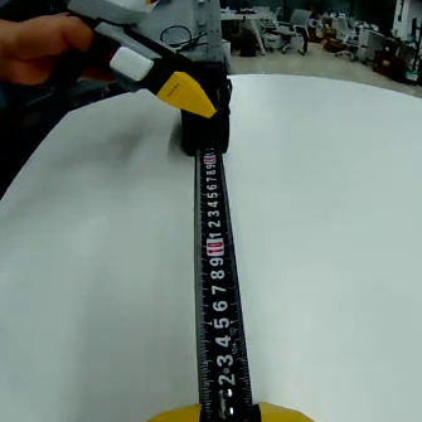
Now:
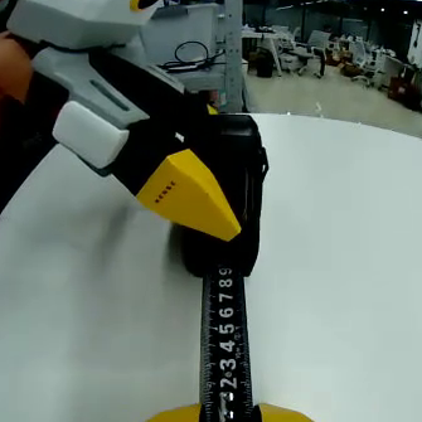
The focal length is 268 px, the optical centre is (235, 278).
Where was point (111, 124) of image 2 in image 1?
[145, 57]
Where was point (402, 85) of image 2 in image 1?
[386, 58]
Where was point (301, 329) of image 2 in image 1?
[263, 177]
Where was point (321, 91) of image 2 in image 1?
[306, 67]
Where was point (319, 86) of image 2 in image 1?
[303, 62]
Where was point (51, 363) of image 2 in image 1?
[83, 220]
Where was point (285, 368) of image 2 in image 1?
[252, 196]
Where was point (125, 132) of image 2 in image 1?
[152, 62]
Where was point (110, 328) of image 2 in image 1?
[131, 191]
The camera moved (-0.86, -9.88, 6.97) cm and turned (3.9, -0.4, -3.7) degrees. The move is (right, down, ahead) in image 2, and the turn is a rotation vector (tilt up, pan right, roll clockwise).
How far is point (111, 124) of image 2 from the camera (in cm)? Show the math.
Same point in image 1: (145, 57)
Lens distortion: too large to triangulate
Depth ≈ 8.2 cm
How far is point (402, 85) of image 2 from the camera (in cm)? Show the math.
Same point in image 1: (386, 58)
Lens distortion: too large to triangulate
Depth ≈ 269.1 cm
